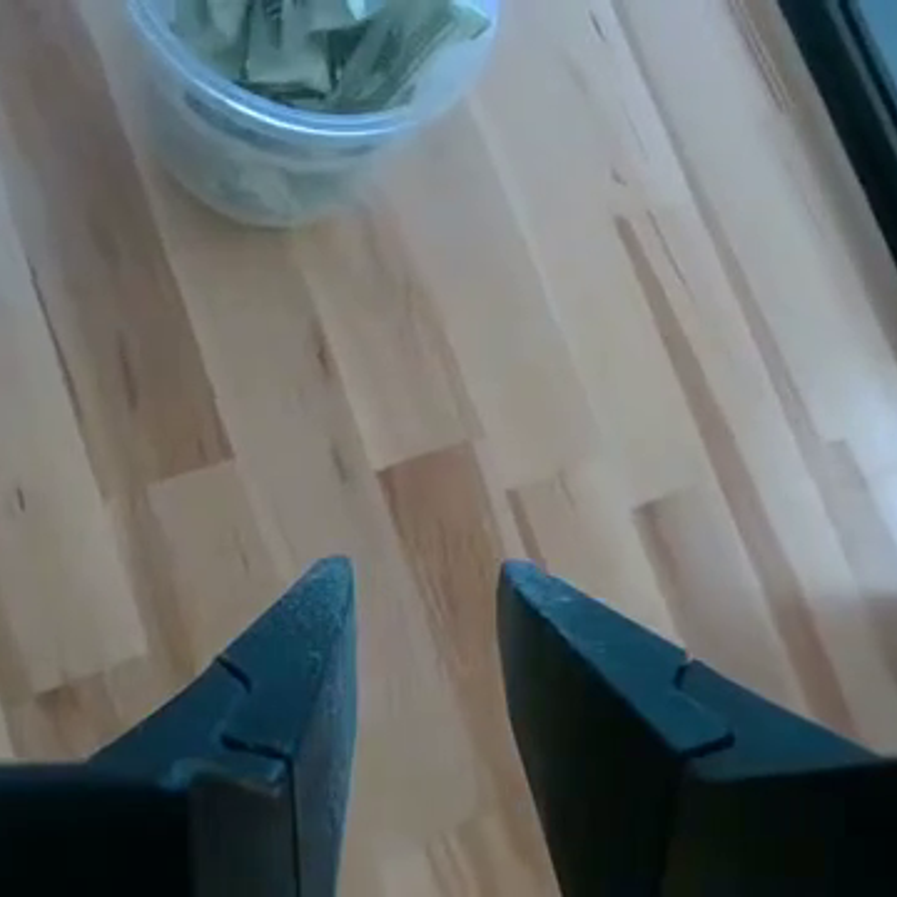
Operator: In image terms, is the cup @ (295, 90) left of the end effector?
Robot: yes
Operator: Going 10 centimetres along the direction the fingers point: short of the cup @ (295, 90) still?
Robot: yes
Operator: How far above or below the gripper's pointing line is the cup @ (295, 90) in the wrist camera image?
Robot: up by 7 centimetres
